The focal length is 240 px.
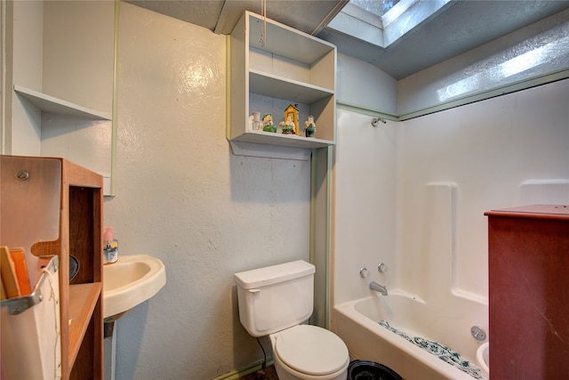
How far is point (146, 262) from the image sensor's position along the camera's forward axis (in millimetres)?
1162

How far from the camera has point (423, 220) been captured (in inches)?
73.3

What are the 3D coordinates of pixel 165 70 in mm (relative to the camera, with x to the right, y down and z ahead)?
(-652, -654, 1303)

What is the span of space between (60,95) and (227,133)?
77cm

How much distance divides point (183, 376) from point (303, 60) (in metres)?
2.15

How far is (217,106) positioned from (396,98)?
158cm

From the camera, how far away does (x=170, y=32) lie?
1.31 m

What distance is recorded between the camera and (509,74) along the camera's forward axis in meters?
1.48

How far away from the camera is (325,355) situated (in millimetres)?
1201

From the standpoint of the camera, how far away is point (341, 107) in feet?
5.71

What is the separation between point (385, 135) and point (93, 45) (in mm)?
1944

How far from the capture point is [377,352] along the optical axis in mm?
1376

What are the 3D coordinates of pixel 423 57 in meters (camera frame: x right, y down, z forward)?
(1.04, -0.99, 1.77)

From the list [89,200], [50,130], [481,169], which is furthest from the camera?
[481,169]

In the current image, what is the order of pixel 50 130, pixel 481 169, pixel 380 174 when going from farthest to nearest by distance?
pixel 380 174 > pixel 481 169 > pixel 50 130

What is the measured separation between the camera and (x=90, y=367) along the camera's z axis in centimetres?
72

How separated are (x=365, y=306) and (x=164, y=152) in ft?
5.72

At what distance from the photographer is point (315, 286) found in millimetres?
1795

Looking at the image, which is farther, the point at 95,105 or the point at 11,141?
the point at 95,105

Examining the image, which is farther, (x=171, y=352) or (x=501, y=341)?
(x=171, y=352)

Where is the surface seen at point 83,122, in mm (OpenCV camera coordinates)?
(-949, -318, 1118)

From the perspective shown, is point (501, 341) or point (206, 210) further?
point (206, 210)

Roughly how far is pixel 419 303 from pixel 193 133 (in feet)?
6.73
